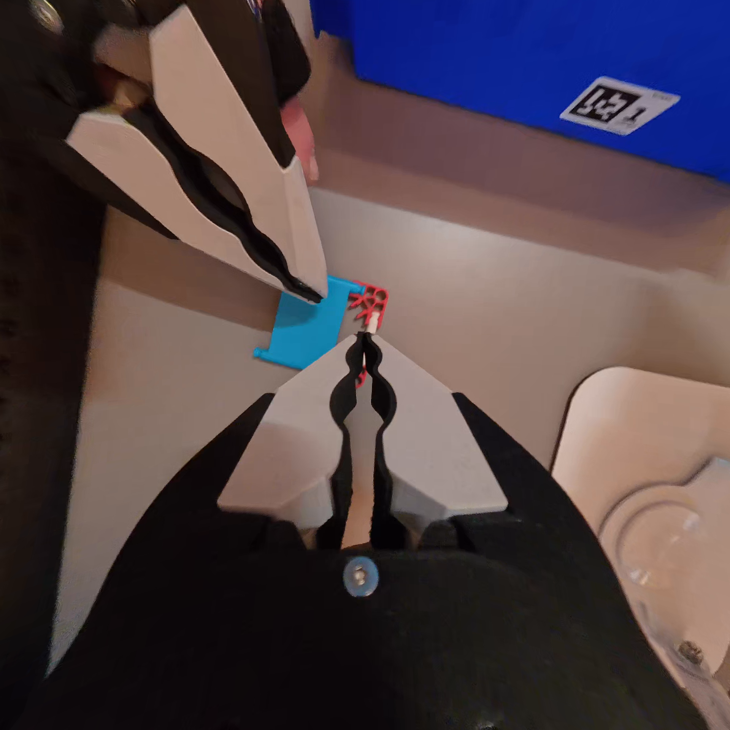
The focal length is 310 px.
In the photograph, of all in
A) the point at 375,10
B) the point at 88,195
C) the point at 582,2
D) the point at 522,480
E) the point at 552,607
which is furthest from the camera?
the point at 88,195

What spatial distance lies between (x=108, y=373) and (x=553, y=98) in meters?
0.29

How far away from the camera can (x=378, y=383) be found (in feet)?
0.34

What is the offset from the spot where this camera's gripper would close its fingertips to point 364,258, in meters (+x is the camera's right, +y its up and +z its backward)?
(-0.001, 0.050, -0.036)

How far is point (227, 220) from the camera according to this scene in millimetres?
124

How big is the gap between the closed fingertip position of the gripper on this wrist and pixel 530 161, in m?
0.15

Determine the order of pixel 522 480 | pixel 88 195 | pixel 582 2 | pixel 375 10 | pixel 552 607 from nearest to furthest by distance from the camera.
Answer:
pixel 552 607 < pixel 522 480 < pixel 582 2 < pixel 375 10 < pixel 88 195

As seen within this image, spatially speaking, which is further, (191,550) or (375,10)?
(375,10)

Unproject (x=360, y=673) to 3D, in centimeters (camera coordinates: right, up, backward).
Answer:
(-0.1, -4.0, -4.0)

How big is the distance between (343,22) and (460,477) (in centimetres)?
19.7

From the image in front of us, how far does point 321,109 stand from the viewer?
17.7cm

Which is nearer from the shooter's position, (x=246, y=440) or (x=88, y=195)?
(x=246, y=440)

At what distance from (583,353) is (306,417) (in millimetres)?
199

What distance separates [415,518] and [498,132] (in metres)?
0.22

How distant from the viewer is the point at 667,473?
0.21 metres

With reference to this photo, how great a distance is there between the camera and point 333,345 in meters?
0.19

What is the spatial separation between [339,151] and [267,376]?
0.14m

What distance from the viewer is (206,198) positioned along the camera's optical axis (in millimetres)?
120

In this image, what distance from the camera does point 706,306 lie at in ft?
0.66

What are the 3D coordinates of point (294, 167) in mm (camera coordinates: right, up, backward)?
(-25, 69, -107)

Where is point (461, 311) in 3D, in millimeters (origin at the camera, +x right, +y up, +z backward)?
(61, 34, -195)

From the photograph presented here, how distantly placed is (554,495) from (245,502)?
0.216 ft

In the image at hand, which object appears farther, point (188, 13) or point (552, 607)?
point (188, 13)

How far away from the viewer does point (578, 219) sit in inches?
7.51

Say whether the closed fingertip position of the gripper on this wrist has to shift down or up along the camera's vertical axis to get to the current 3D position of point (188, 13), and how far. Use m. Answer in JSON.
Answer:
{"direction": "up", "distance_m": 0.074}

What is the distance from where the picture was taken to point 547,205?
0.619 ft

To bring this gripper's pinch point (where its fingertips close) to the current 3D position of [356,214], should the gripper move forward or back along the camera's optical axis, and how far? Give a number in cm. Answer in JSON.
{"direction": "forward", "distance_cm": 3.2}
